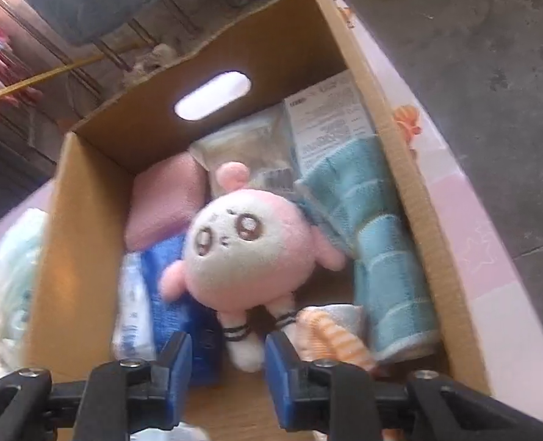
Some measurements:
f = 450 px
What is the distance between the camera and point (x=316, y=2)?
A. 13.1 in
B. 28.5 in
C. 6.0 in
A
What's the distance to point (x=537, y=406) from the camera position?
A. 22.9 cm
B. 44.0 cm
A
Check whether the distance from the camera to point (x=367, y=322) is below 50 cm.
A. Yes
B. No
A
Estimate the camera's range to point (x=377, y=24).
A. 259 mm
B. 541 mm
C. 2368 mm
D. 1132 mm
D
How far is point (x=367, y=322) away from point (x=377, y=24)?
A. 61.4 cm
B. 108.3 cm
B
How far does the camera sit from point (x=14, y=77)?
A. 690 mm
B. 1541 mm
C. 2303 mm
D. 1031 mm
B
